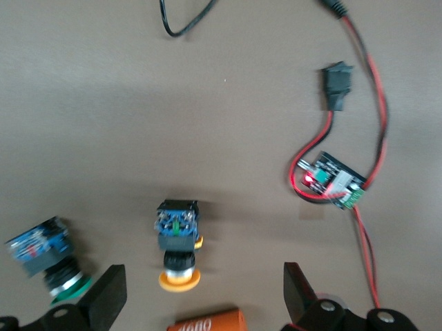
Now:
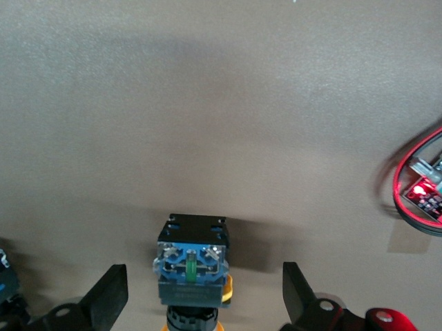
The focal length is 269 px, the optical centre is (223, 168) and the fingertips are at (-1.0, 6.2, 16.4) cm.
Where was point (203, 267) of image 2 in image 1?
[183, 226]
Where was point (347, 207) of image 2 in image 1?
[270, 191]
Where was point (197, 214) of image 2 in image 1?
[181, 198]
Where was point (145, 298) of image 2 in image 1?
[151, 256]
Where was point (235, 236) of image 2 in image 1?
[204, 212]
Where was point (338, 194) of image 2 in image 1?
[263, 183]
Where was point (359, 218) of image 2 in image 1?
[277, 198]
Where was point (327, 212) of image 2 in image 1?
[258, 194]
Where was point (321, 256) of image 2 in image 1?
[258, 223]
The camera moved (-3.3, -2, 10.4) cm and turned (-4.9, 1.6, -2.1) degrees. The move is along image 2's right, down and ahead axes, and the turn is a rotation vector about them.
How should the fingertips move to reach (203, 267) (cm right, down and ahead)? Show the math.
Match in image 1: (183, 226)
Lens distortion: small
Without the rotation = (183, 226) rotated by (4.9, -1.6, 2.1) degrees = (174, 201)
Disparity in y = 201 - 267 = -66 px
Pixels from centre = 201 - 168 = 33 px
Depth = (focal length * move down - pixels from centre * move ahead) / disparity = (269 * (-2) - 33 * 10.4) / (-66) = (-538 - 343.2) / (-66) = -881.2 / (-66) = 13.4 cm
Right of the camera = (x - centre x) * depth / focal length = (203 - 223) * 13.4 / 269 = -1.0 cm
Down from the camera = (y - centre y) * depth / focal length = (267 - 168) * 13.4 / 269 = 4.9 cm
From the fingertips = (right, down, depth) - fingertips = (-1.0, 4.9, 13.4) - (-1.0, 6.2, 16.4) = (0.0, -1.3, -3.0) cm
Between the fingers? maybe
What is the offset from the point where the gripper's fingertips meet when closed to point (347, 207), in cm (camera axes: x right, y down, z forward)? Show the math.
Match in image 1: (270, 191)
Lens distortion: small
Without the rotation = (270, 191) rotated by (4.9, -1.6, 2.1) degrees = (262, 169)
Disparity in x = 262 - 347 = -85 px
Pixels from centre = 262 - 223 = 39 px
Depth = (focal length * move right - pixels from centre * move ahead) / disparity = (269 * (-3.3) - 39 * 10.4) / (-85) = (-887.7 - 405.6) / (-85) = -1293.3 / (-85) = 15.2 cm
Right of the camera = (x - centre x) * depth / focal length = (347 - 223) * 15.2 / 269 = 7.0 cm
Down from the camera = (y - centre y) * depth / focal length = (207 - 168) * 15.2 / 269 = 2.2 cm
From the fingertips = (right, down, depth) - fingertips = (7.0, 2.2, 15.2) - (-1.0, 6.2, 16.4) = (8.0, -4.0, -1.2) cm
Between the fingers? no
